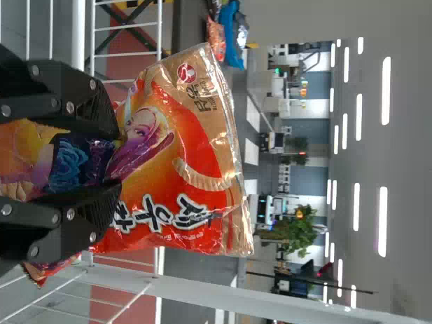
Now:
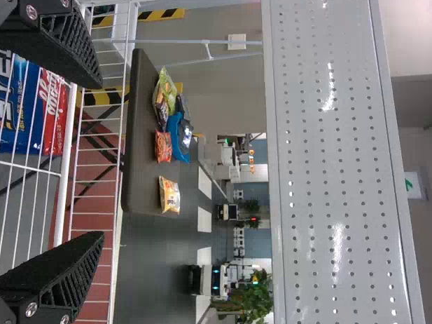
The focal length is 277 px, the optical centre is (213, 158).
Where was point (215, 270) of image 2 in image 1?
[261, 199]
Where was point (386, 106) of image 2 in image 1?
out of view
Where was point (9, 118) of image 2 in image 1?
out of view
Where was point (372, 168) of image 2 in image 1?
out of view
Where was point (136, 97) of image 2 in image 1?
out of view
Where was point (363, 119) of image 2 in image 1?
out of view
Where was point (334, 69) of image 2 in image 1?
out of view
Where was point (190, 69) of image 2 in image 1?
out of view
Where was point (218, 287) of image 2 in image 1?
[263, 216]
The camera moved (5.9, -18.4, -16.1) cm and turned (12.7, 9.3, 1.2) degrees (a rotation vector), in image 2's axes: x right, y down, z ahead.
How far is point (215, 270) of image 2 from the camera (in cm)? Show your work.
Match in image 1: (261, 199)
Lens distortion: small
Corrected for the turn = (261, 199) rotated by (-12.7, -9.3, -1.2) degrees = (218, 263)
Shift in y = 263 − 270 = -7 px, too small to triangulate
Depth by eye ≈ 487.0 cm
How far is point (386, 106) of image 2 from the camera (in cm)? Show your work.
Match in image 1: out of view, so can't triangulate
Depth by eye ≈ 41.1 cm
